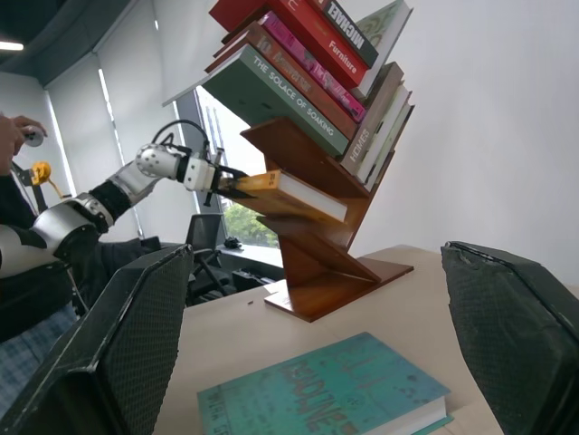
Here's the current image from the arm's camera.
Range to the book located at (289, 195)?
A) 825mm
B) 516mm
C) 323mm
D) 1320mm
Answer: B
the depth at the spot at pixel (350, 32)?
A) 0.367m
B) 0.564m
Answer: B
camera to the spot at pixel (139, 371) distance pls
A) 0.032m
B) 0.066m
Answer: B
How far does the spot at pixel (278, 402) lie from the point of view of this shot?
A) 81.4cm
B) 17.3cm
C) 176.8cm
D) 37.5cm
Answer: D
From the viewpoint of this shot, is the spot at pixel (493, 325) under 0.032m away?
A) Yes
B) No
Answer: B
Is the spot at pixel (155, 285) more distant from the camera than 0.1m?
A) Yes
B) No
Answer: B
